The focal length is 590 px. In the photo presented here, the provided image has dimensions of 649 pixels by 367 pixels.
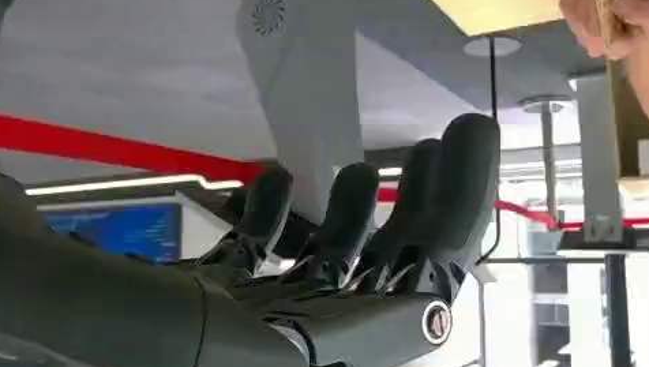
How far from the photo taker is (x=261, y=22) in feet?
4.276

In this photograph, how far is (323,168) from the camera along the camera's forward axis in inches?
46.35

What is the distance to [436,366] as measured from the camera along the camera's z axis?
4.896m

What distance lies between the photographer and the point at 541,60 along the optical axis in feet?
9.729

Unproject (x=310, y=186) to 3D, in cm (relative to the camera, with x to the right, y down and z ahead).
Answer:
(-2.5, 0.5, 117.1)

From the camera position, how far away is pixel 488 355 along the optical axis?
4801mm

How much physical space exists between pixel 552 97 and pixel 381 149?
1774mm

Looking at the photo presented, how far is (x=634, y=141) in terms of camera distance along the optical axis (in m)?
2.327

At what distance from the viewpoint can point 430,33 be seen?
2.615 m

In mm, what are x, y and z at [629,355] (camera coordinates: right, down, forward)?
(2362, 1332, 4384)

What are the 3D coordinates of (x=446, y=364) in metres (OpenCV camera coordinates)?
(1.027, 1.512, 4.876)

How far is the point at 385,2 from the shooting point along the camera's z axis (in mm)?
2307

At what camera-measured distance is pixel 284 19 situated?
1264mm
